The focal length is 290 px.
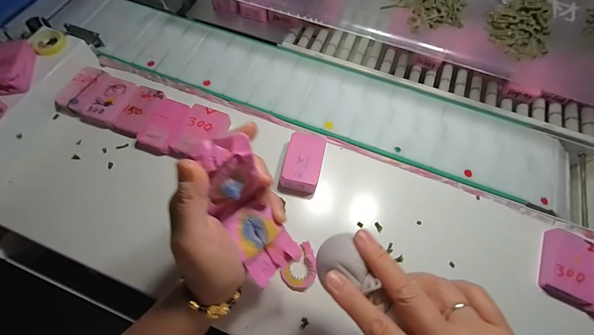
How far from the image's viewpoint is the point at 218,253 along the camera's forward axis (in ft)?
0.69

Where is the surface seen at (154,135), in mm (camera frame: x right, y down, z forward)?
(-183, -41, 372)

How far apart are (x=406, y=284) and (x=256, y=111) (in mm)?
302

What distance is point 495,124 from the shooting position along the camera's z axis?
0.41m

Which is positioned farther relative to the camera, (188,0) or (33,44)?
(188,0)

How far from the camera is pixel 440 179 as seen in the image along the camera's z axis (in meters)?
0.38

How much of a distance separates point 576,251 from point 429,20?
0.31 m

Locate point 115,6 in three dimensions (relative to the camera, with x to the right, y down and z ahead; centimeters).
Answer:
(-30.8, -27.2, 49.1)

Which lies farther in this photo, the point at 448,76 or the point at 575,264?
the point at 448,76

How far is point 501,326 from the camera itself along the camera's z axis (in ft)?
0.60

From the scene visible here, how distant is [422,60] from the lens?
447mm

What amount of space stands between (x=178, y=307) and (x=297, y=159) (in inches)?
7.92

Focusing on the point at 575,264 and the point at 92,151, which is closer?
the point at 575,264

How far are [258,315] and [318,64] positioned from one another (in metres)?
0.35

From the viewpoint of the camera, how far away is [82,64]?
16.51 inches

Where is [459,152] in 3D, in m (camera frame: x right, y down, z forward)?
(0.217, -0.020, 0.386)

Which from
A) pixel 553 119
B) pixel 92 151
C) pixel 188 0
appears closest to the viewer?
pixel 92 151

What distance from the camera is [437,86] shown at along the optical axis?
45.0 centimetres

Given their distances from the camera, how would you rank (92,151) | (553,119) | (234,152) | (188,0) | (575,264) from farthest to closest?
(188,0), (553,119), (92,151), (575,264), (234,152)

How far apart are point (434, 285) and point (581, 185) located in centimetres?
35.6

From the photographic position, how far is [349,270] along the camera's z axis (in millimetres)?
209

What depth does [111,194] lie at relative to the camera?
14.25 inches

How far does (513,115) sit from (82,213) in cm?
59.7
